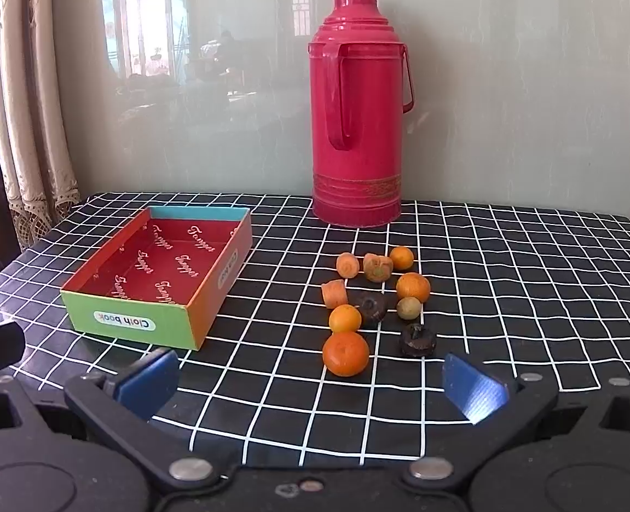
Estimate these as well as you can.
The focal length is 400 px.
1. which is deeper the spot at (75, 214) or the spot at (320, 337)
the spot at (75, 214)
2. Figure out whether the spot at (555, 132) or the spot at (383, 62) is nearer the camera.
the spot at (383, 62)
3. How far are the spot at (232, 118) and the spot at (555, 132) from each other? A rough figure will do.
61 centimetres
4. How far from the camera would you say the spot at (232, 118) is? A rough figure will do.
74 centimetres
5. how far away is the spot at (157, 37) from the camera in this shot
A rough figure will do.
68 centimetres
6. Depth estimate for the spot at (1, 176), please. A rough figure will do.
76 centimetres
